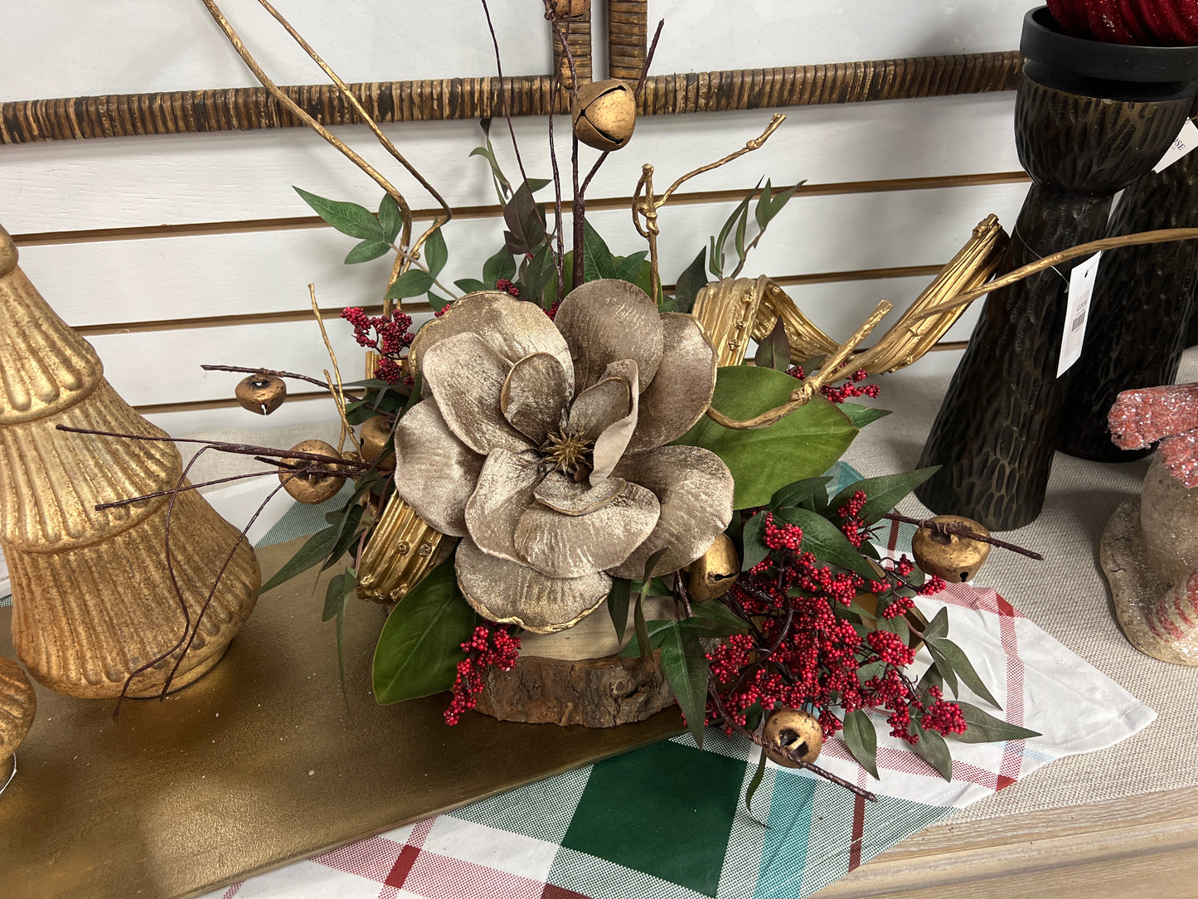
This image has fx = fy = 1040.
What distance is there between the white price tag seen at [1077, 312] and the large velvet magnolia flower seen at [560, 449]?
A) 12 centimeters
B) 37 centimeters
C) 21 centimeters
B)
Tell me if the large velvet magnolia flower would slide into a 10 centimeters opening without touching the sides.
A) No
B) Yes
A)
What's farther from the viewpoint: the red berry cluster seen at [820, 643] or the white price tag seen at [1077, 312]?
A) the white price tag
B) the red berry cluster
A)
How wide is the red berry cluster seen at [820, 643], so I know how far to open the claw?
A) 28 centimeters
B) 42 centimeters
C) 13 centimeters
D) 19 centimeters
C)
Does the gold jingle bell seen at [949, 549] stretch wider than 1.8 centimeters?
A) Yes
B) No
A)
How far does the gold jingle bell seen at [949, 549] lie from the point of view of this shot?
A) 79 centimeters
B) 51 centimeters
B)
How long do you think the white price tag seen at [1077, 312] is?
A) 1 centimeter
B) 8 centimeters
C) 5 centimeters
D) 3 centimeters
B)
